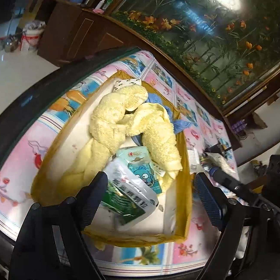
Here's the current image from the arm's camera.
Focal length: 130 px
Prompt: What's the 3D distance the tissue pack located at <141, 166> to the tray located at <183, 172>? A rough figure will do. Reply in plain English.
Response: Approximately 0.08 m.

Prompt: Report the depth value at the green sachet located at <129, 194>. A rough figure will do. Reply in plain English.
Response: I'd estimate 0.13 m.

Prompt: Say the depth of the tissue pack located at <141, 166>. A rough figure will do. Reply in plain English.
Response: 0.19 m from the camera.

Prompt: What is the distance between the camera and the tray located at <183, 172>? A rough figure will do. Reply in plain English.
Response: Approximately 0.21 m.

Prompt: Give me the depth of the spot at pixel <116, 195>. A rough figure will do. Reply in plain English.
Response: It's roughly 0.13 m from the lens.

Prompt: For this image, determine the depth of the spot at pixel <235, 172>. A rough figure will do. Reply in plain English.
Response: Maybe 0.51 m.

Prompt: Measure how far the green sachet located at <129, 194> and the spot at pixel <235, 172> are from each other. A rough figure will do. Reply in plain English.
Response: Roughly 0.62 m.

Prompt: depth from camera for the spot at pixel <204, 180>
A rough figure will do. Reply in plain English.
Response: 0.09 m or so.

